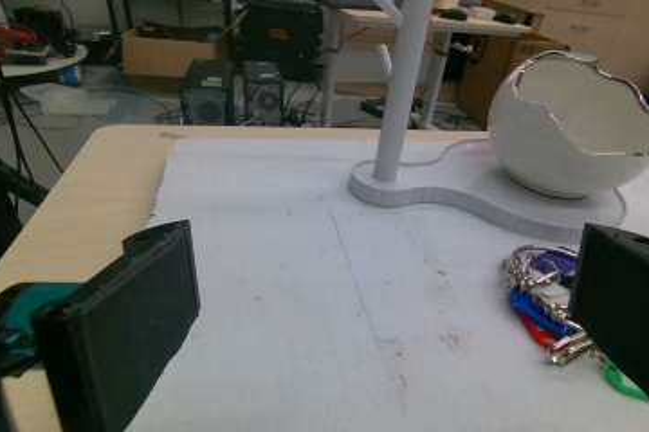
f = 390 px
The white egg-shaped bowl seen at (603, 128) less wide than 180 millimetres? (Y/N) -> Y
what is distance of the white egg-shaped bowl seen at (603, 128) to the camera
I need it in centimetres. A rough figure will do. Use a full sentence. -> The white egg-shaped bowl seen at (603, 128) has a depth from the camera of 36 centimetres.
